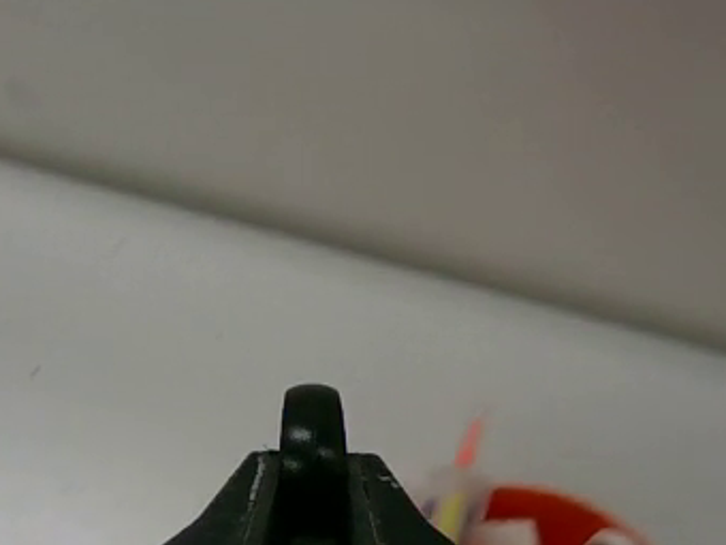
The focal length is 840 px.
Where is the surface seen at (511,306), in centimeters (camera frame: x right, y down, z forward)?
(9.6, 2.3, 55.4)

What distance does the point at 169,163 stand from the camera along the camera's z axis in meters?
0.56

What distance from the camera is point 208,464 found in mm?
465

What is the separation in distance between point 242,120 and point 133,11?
0.286ft

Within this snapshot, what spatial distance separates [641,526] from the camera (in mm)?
464

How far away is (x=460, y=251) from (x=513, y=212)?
0.168 feet

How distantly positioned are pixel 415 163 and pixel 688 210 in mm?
154

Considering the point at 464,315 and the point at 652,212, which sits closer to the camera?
the point at 652,212

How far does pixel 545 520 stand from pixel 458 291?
8.24 inches

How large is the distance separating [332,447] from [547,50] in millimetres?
349

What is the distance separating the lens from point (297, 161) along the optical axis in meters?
0.53

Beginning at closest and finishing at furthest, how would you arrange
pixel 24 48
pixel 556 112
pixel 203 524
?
pixel 203 524 → pixel 556 112 → pixel 24 48

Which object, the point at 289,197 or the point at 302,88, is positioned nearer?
the point at 302,88

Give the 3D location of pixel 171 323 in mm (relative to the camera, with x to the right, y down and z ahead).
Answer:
(-120, 32, 523)

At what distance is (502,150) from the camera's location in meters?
0.48

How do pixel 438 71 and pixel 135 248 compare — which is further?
pixel 135 248

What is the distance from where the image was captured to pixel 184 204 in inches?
23.24

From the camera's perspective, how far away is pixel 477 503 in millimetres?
344

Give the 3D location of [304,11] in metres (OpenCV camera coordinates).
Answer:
(-0.031, -0.135, 0.453)

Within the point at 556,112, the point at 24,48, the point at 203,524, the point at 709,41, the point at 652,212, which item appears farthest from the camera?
the point at 24,48

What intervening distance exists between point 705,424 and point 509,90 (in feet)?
0.76

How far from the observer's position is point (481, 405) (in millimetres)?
506

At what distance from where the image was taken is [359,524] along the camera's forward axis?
0.342 feet
